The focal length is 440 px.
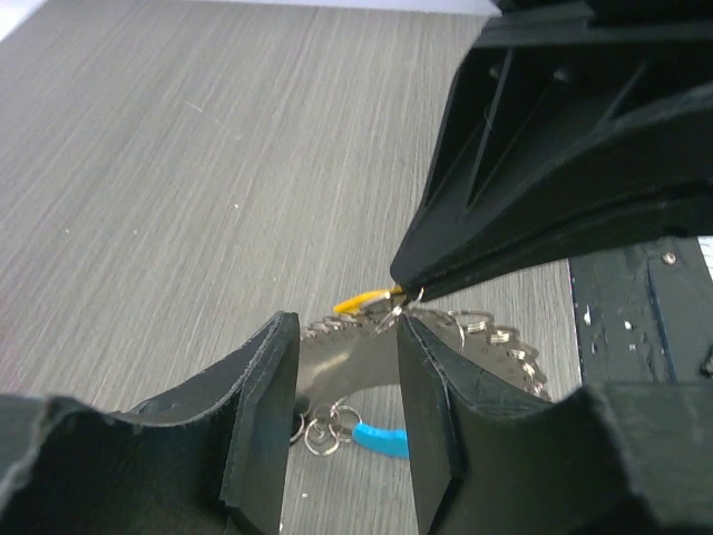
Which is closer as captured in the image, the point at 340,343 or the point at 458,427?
the point at 458,427

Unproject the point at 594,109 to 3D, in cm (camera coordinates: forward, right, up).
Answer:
(9.7, 5.3, 3.6)

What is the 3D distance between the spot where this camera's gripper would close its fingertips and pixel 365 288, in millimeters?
195

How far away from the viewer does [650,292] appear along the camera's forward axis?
0.334 m

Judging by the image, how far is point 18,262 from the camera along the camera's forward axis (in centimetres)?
36.9

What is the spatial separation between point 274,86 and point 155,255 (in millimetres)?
248

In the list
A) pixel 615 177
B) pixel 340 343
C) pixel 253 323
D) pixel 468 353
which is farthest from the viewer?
pixel 253 323

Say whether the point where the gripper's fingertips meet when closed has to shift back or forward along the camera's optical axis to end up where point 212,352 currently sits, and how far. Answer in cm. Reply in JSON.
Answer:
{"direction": "forward", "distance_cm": 16.9}

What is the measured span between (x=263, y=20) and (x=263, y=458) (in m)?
0.627

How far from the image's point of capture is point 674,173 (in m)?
0.079

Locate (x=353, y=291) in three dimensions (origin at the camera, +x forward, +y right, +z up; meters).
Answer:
(0.343, -0.003, -0.017)

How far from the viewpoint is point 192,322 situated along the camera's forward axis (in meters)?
0.332

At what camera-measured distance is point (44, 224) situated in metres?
0.392

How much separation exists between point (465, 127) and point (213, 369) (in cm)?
10.3

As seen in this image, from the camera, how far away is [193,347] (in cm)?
32.1

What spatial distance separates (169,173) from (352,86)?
221 mm

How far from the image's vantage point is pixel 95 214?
397mm

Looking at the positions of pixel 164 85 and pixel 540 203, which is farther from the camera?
pixel 164 85

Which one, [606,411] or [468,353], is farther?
[468,353]

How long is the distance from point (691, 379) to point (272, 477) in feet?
1.035

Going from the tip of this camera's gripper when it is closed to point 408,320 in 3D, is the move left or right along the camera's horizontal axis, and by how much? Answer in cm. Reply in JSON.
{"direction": "right", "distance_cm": 1.9}

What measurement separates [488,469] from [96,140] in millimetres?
518

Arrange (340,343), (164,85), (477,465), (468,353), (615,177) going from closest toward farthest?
(477,465)
(615,177)
(468,353)
(340,343)
(164,85)

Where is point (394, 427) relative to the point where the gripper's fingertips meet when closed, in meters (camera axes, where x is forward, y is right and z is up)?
(0.135, 0.028, -0.084)

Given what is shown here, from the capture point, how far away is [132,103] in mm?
489

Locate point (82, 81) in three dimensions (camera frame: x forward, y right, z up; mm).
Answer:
(515, -327, 224)

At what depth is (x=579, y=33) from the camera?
0.294 ft
